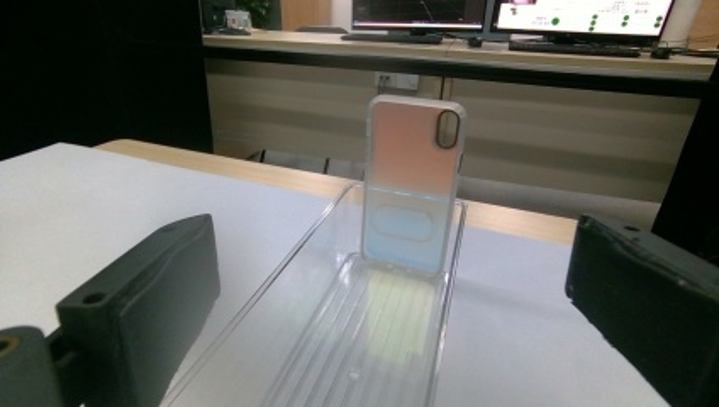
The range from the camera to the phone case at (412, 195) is 0.299 m.
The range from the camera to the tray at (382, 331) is 0.267 m.
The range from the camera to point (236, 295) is 0.297 m.
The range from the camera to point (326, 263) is 0.284 m.
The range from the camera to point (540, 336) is 0.267 m.
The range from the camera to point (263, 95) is 1.625 m.
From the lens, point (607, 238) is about 0.080 m away.
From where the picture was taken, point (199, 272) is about 0.081 m away.
